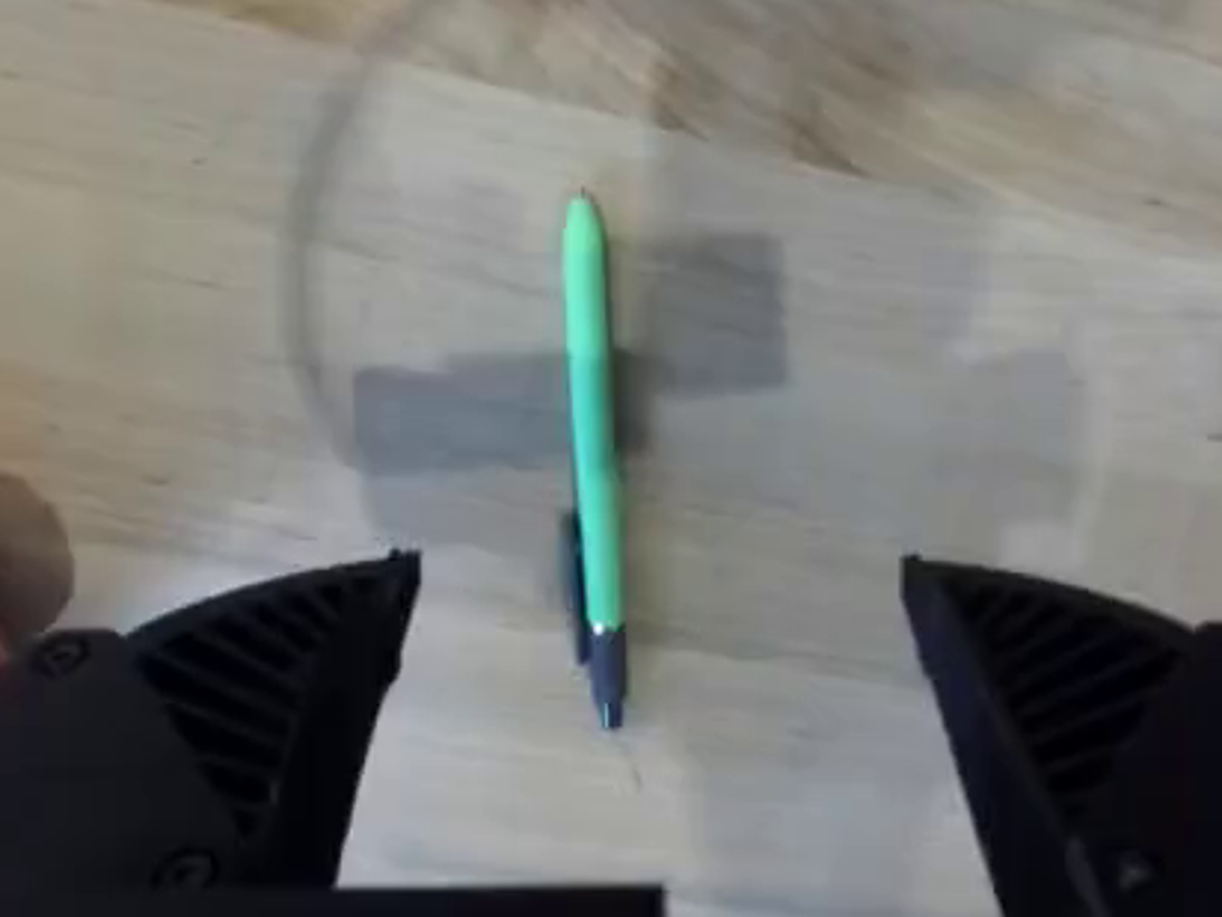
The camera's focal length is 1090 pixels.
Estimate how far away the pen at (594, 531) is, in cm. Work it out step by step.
True size: about 14.3 cm
Edges: (587, 197), (598, 716)
Size in the image = sqrt((598 - 587)^2 + (716 - 197)^2) = 519 px
Distance = focal length * true size / size in the image = 1090 * 14.3 / 519 = 30.0 cm
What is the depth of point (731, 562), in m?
0.303
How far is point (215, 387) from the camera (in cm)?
27.5
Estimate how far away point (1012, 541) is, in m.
0.308
